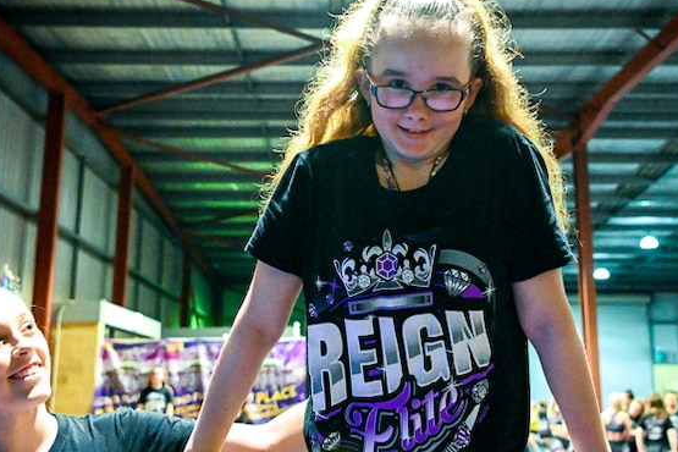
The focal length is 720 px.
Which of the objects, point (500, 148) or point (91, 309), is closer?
point (500, 148)

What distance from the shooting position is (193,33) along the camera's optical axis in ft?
25.1

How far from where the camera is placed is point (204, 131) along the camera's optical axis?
10025mm

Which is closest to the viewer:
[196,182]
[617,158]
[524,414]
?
[524,414]

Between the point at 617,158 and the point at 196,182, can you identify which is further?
the point at 196,182

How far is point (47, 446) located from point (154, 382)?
5.87m

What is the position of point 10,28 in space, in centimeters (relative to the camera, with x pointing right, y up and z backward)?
(-325, 195, -733)

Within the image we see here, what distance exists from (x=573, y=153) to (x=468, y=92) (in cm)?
849

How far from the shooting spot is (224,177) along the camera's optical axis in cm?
1186

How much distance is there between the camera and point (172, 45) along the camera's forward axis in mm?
7951

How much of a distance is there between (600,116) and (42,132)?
21.8ft

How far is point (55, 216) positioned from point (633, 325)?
47.2 feet

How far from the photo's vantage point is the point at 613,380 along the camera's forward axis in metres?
17.1

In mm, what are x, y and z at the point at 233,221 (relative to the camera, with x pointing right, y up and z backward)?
(-2076, 79, -14368)

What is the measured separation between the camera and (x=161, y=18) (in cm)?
729

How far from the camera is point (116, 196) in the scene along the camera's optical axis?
37.1 feet

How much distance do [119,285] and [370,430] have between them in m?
9.75

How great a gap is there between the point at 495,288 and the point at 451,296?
0.25ft

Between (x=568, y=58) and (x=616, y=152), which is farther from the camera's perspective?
(x=616, y=152)

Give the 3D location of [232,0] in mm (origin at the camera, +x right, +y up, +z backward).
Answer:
(-1022, 2168, -7089)

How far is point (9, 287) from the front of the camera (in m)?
1.74

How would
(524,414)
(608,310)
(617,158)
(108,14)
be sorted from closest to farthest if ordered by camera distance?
(524,414) → (108,14) → (617,158) → (608,310)

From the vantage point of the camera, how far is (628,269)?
1676 cm
